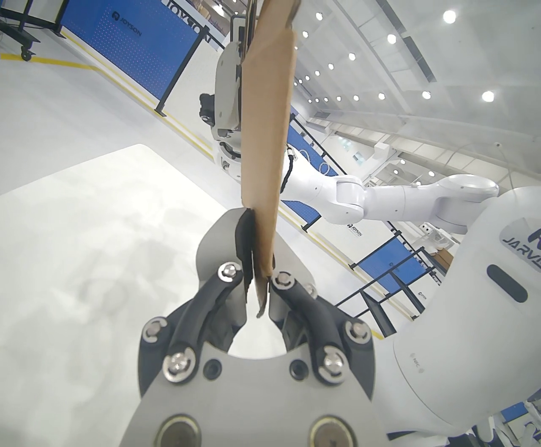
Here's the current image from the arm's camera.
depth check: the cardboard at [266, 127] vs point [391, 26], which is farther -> Point [391, 26]
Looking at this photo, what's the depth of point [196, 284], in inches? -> About 15.5 in
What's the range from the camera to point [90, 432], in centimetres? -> About 16.5 cm
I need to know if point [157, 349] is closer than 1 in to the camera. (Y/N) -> N
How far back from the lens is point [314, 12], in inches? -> About 159.7 in
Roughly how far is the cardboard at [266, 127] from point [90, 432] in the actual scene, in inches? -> About 11.7 in
